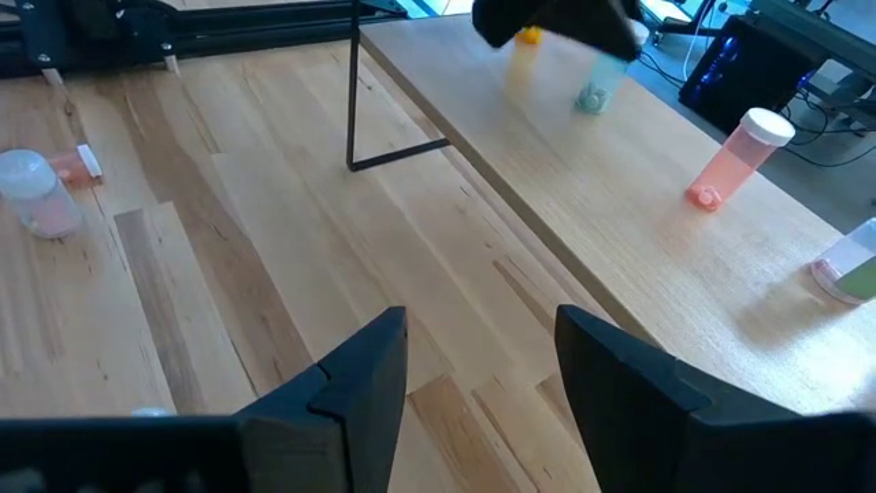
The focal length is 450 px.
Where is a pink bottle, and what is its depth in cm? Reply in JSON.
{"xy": [761, 134], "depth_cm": 24.0}
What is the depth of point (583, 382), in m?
0.089
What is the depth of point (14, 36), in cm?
44.7
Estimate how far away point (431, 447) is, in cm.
29.9
